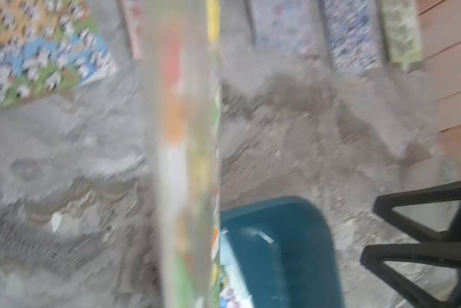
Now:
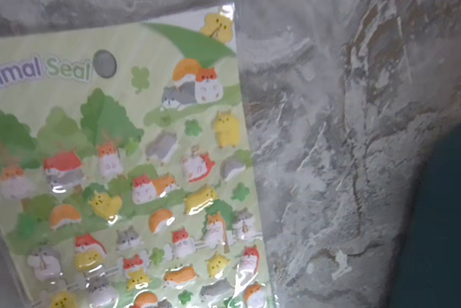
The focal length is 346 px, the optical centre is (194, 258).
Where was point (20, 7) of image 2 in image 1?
[0, 167]
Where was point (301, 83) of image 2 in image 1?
[144, 173]
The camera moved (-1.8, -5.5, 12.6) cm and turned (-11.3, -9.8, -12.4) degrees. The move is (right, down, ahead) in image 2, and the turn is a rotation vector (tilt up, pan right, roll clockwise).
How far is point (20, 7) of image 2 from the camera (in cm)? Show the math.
Match in image 1: (0, 167)
Lens distortion: small, but non-square pixels can throw off triangulation
Estimated depth: about 10.5 cm
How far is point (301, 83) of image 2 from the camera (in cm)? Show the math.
Match in image 1: (144, 173)
Lens distortion: small, but non-square pixels can throw off triangulation
Estimated depth: about 14.2 cm
